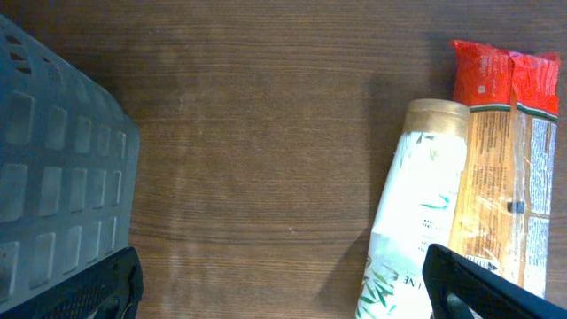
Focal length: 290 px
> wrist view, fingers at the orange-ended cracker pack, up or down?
Up.
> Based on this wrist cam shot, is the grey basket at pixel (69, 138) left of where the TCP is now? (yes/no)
Yes.
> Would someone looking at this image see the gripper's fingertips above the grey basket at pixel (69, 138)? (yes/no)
No.
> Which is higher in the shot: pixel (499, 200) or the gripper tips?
Pixel (499, 200).
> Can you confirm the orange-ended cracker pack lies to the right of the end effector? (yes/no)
Yes.
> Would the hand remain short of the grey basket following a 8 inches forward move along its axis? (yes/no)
No.
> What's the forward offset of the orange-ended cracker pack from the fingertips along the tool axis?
6.5 inches.
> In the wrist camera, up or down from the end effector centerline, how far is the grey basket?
Up 0.4 inches.
